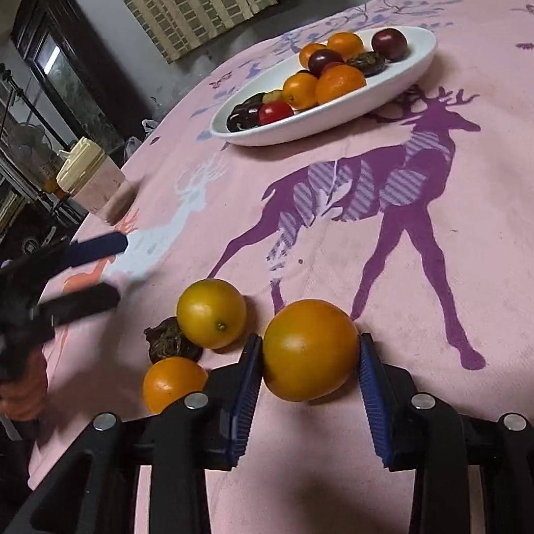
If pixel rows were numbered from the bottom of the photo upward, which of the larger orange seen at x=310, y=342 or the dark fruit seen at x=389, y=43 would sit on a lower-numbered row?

the larger orange

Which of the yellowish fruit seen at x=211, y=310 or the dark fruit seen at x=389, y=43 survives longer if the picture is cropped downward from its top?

the yellowish fruit

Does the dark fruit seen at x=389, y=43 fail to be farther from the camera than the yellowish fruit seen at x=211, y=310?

no

